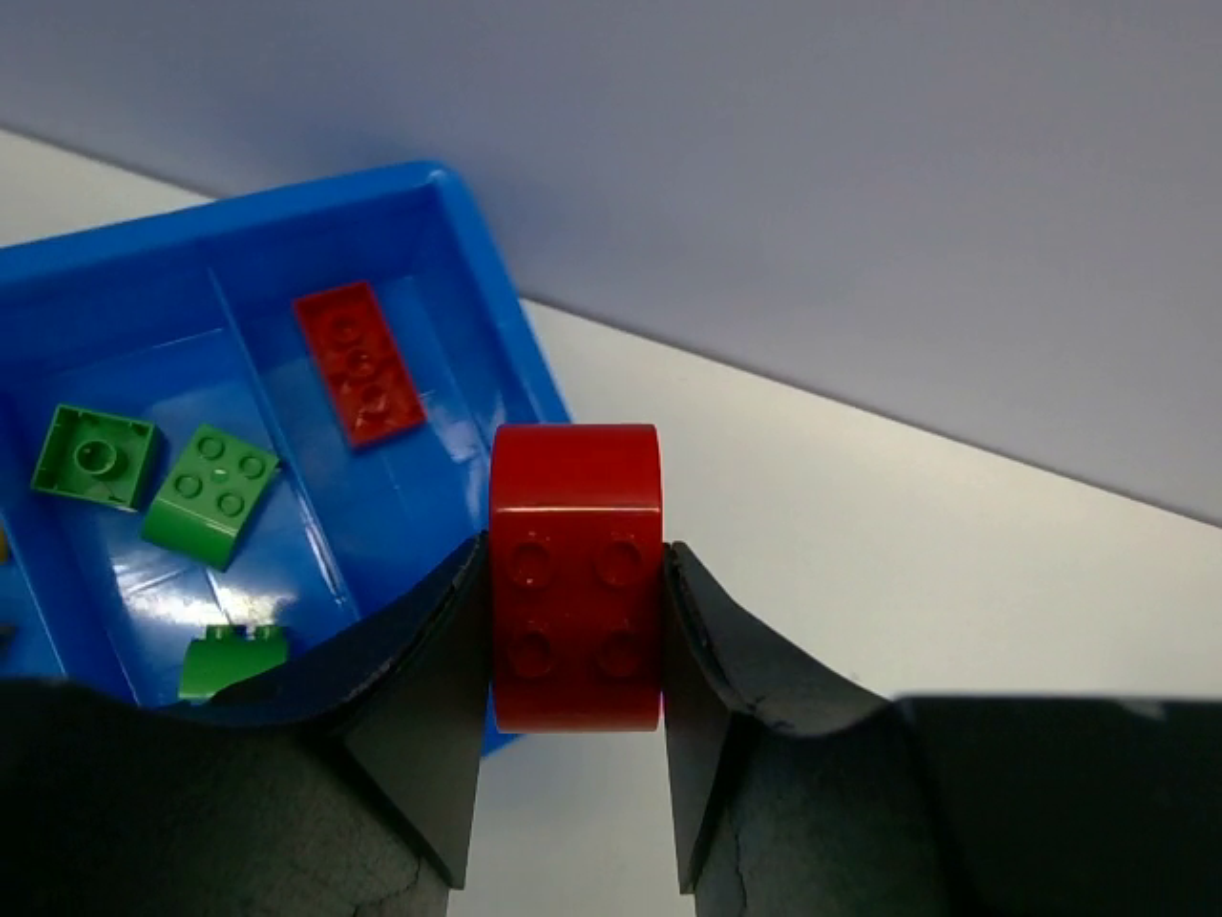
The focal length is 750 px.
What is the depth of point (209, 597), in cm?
28.9
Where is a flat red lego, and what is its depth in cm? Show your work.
Location: (356, 360)
Edge pixels: (327, 290), (392, 437)
Span in the image = sqrt((392 - 327)^2 + (437 - 290)^2) = 161 px
Real span: about 6.6 cm
Depth = focal length * real span / span in the image = 750 * 6.6 / 161 = 30.7 cm
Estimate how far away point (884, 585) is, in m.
0.404
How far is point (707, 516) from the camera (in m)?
0.375
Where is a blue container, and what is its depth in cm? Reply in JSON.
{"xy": [464, 230], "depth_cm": 27.0}
